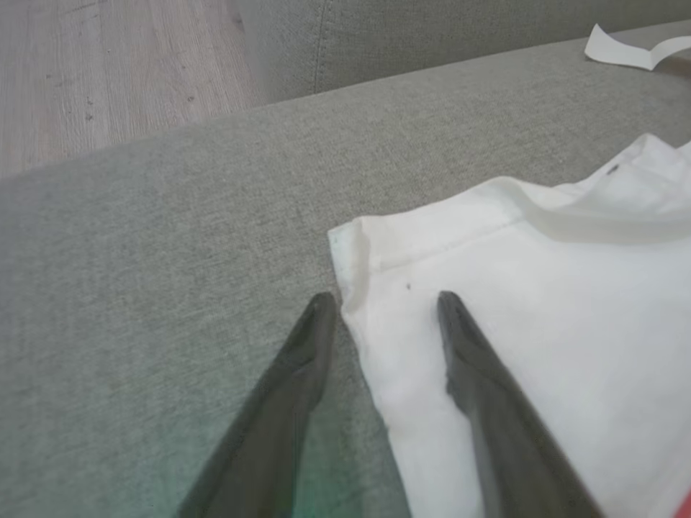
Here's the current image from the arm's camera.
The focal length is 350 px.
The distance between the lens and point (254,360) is 0.110m.
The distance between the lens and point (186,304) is 0.118m.
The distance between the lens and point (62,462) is 0.101m.
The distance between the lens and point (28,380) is 0.111m.
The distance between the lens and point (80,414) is 0.106m.
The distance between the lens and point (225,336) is 0.114m.
